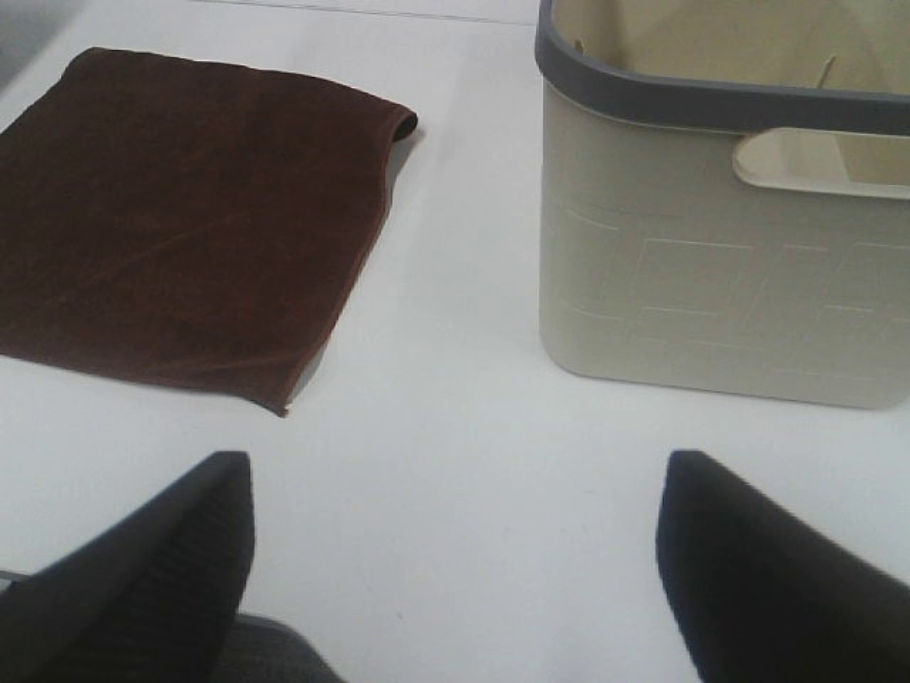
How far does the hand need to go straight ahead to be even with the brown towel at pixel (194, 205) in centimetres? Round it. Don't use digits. forty-one centimetres
